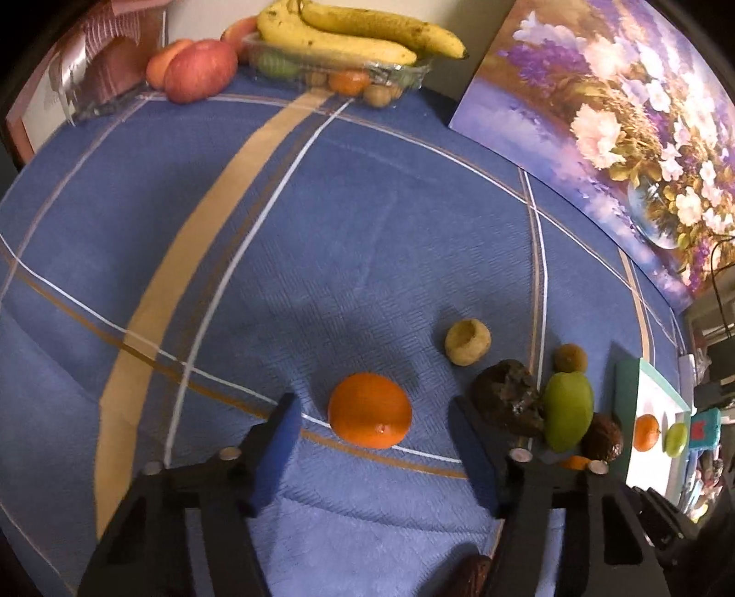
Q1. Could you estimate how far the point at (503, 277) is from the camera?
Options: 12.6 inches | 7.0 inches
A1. 7.0 inches

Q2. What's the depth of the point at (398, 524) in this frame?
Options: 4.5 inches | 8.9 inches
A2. 4.5 inches

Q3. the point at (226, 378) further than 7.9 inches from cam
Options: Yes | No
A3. No

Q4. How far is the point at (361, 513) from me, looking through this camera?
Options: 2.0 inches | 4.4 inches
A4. 4.4 inches

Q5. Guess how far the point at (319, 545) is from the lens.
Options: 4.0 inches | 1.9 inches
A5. 4.0 inches

